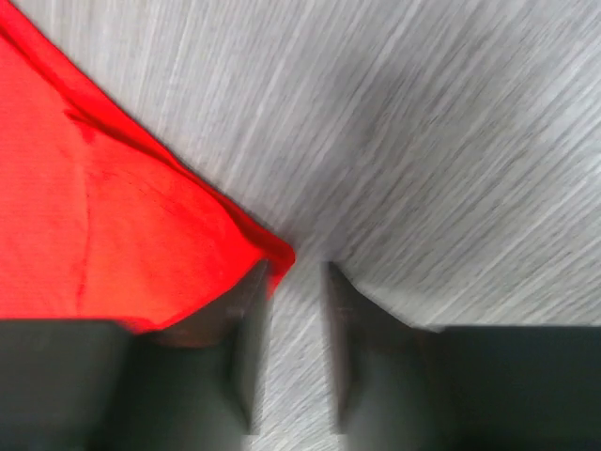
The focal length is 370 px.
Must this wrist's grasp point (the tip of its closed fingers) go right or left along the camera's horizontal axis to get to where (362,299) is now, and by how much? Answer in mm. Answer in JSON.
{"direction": "right", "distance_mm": 19}

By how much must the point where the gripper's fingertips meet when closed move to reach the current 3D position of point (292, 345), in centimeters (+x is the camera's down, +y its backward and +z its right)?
(4.0, -2.9, -0.2)

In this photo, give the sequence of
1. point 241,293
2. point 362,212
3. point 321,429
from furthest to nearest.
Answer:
point 321,429, point 362,212, point 241,293

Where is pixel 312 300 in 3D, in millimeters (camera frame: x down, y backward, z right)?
(33, -162, 5)

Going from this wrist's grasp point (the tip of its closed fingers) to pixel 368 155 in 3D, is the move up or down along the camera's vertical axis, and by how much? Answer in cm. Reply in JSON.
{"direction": "up", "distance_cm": 4.2}

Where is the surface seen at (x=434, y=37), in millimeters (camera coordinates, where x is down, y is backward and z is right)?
(-54, -104, 38)

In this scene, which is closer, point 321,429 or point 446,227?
point 446,227

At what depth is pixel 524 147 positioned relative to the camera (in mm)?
106

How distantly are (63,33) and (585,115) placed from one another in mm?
199

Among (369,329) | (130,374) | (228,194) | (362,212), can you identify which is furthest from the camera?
(228,194)

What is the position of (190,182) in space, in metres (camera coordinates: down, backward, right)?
(-0.019, -0.161, -0.049)

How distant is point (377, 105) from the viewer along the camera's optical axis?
11.8 centimetres

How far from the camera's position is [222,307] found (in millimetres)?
94

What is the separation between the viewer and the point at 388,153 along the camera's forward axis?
0.402 ft

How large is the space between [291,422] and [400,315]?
4.09 inches

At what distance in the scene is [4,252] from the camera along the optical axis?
0.26 meters

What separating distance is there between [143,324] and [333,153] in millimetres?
164

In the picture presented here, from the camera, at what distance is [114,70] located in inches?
6.16

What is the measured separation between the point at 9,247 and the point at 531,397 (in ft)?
1.05

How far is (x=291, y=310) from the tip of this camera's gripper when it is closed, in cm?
2.9

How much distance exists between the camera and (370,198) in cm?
13.2

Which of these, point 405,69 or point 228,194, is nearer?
point 405,69

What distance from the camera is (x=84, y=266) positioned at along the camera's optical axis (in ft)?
0.75

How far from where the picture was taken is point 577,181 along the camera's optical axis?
104mm

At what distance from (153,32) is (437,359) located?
0.15 m

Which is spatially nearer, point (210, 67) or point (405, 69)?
point (405, 69)
